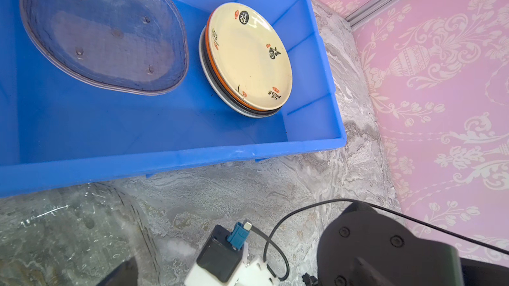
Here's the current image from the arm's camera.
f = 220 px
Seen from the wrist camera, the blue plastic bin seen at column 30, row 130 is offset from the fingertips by 175 millimeters to the left.
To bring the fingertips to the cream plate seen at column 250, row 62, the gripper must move 12 millimeters to the right, 45 millimeters up and 282 millimeters forward.
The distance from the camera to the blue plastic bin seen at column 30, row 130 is 180 millimeters.
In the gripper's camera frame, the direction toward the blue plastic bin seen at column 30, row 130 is up.
